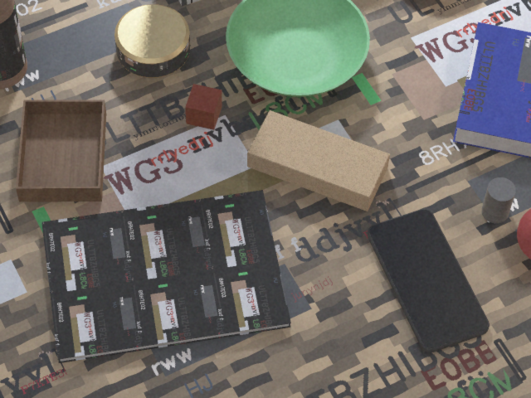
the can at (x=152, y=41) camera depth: 5.4 feet
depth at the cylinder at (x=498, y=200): 5.0 feet
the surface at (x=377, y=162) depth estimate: 5.1 feet
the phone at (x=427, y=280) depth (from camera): 5.0 feet
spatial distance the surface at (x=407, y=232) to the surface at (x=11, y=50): 1.6 feet
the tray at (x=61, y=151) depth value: 5.2 feet
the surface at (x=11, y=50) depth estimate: 5.2 feet
